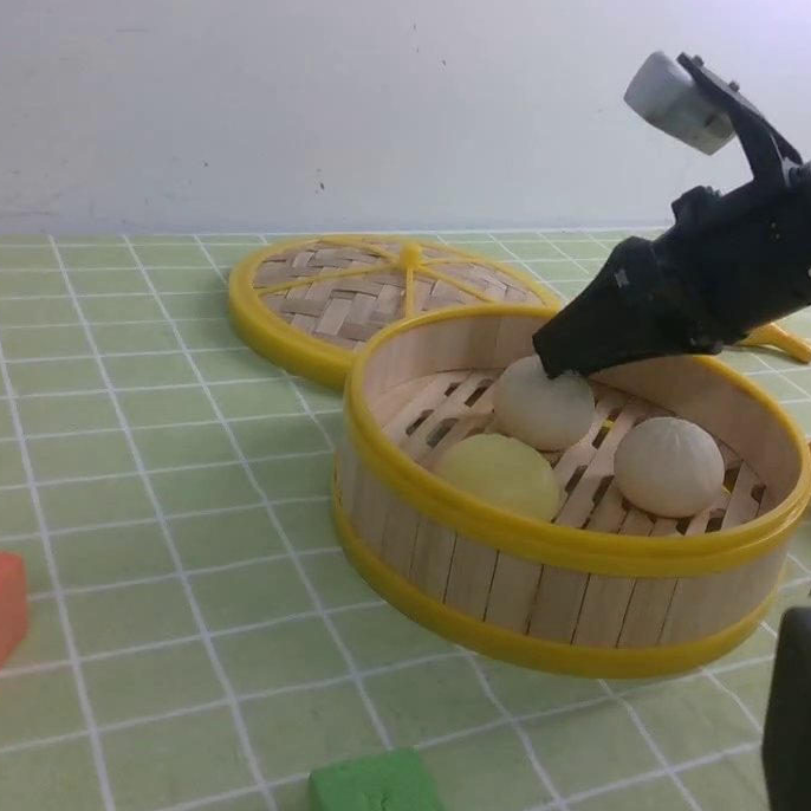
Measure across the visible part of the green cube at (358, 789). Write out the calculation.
Physical size ≈ 3.8 cm
Opposite edges: (310, 789), (435, 789)
Size in pixels = 435 - 310 = 125 px
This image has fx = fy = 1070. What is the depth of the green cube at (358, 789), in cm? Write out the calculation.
Depth = focal length * physical size / size in pixels = 1070 * 3.8 / 125 = 32.5 cm
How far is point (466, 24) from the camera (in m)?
0.804
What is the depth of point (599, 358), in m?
0.493
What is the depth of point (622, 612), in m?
0.420
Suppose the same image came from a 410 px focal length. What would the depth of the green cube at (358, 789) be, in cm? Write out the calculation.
Depth = focal length * physical size / size in pixels = 410 * 3.8 / 125 = 12.5 cm
